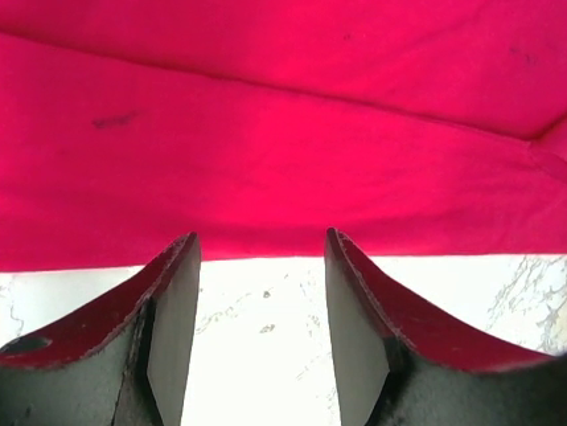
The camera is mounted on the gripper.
Work out whether the surface at column 555, row 125 or the surface at column 196, row 54 is the more distant one.

the surface at column 555, row 125

Quick one: depth of the surface at column 68, row 125?

22.4 centimetres

In this picture, how far from the camera is the surface at column 505, row 261?

43.3 centimetres

How far is the surface at column 418, row 361 from where the picture was taken?

6.4 centimetres

Give an estimate of the distance between the surface at column 555, row 125 and the surface at column 49, row 167.

35.5 centimetres

What is the distance between the surface at column 418, row 361 and the surface at column 374, row 341, measured point to point?

1.9 centimetres

Under 17 centimetres from the camera, the surface at column 49, row 167?

no

In this picture, how far from the camera is the surface at column 374, row 341?

8.3 centimetres

